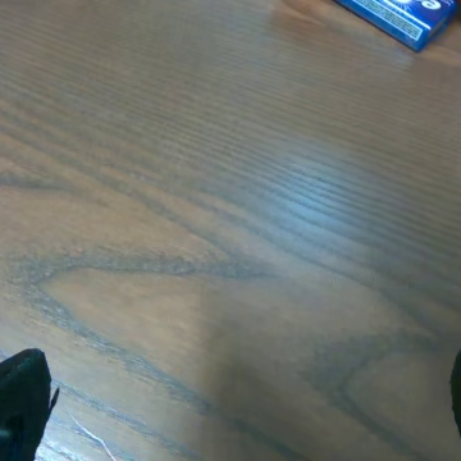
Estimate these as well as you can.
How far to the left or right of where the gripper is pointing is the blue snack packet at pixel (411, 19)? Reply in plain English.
I need to move sideways to line up with the blue snack packet at pixel (411, 19), and the move is 10.2 centimeters right.
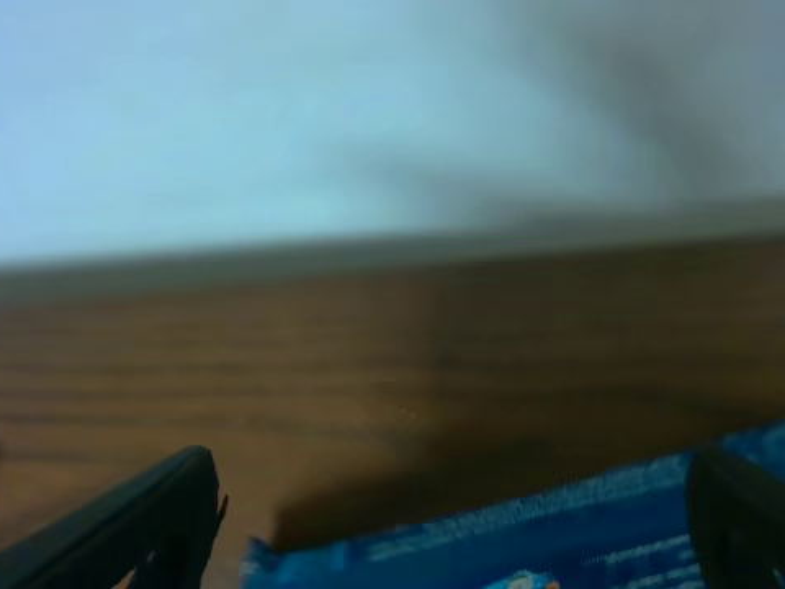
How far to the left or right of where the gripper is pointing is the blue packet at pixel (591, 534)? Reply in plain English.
I need to move sideways to line up with the blue packet at pixel (591, 534), and the move is 4.3 centimeters right.
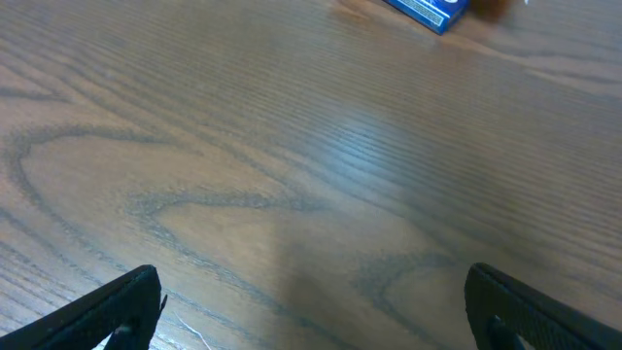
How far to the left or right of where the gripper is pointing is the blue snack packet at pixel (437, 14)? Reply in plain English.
I need to move sideways to line up with the blue snack packet at pixel (437, 14), and the move is 10.4 centimeters right.
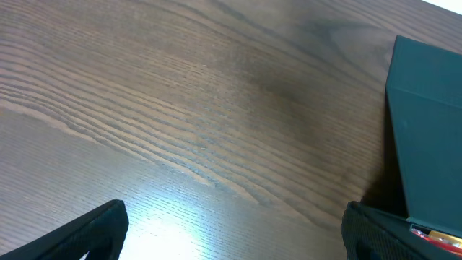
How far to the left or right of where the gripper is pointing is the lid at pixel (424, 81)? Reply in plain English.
I need to move sideways to line up with the lid at pixel (424, 81), and the move is 26.8 centimeters right.
